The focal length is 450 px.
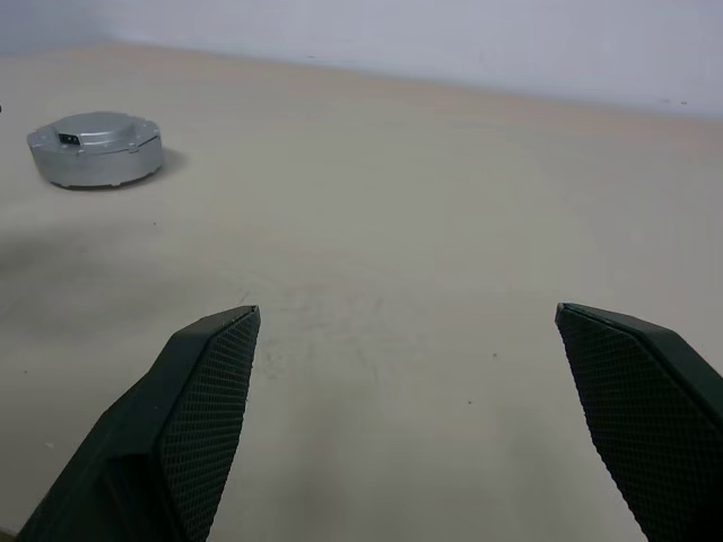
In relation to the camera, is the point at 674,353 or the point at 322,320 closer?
the point at 674,353

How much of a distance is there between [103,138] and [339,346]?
0.254 m

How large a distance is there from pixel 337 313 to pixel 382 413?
0.068 m

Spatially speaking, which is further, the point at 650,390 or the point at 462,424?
the point at 462,424

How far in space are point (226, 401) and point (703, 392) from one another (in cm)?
7.6

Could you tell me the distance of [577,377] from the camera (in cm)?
9.5

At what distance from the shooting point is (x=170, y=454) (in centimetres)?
6.0

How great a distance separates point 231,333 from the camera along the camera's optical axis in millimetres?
85

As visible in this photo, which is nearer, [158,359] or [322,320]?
[158,359]

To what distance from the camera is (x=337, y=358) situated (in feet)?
0.683

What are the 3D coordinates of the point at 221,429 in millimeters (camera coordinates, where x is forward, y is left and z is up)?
(78, 23, -28)

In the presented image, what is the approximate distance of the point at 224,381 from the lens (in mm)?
80

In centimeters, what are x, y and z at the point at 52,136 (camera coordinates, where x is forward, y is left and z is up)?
(33.0, 22.7, 10.1)

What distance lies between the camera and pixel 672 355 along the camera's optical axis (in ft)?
0.231

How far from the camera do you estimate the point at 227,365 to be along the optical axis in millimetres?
83

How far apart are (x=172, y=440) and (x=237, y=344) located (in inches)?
1.16

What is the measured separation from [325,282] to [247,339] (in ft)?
0.518

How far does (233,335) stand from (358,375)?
4.75 inches

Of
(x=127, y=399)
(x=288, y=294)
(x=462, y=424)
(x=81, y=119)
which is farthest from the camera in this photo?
(x=81, y=119)

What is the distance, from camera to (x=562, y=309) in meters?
0.101

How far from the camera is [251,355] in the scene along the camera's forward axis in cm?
9.9

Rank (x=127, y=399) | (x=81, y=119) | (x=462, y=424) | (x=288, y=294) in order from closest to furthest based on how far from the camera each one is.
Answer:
(x=127, y=399) → (x=462, y=424) → (x=288, y=294) → (x=81, y=119)

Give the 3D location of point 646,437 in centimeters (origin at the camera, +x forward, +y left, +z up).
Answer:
(7.2, -4.7, -2.7)
